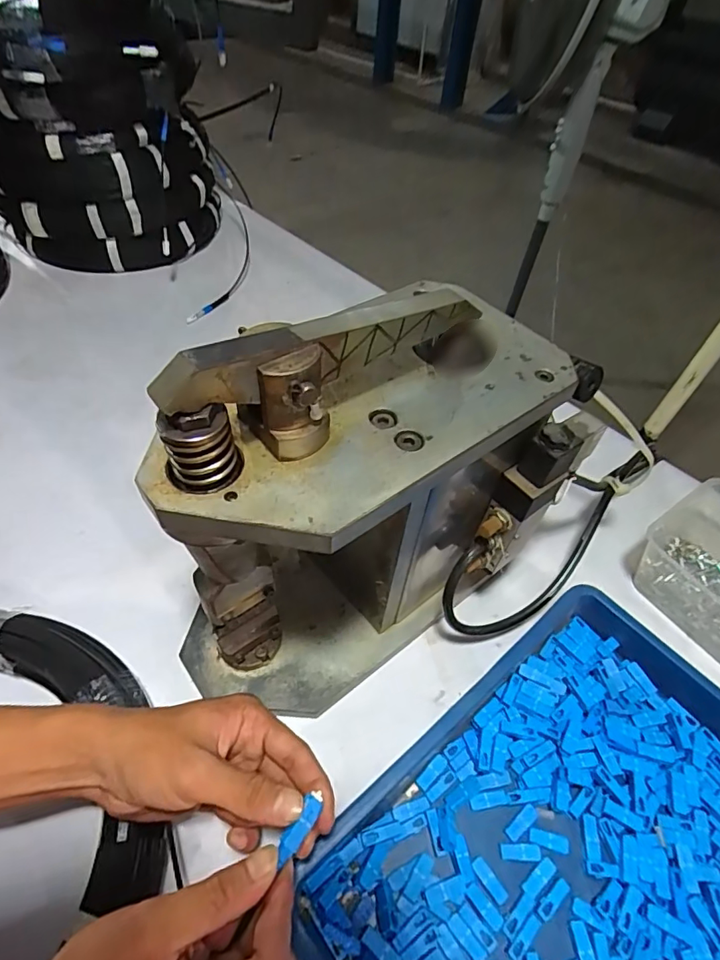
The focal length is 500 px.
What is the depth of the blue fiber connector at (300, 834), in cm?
25.8
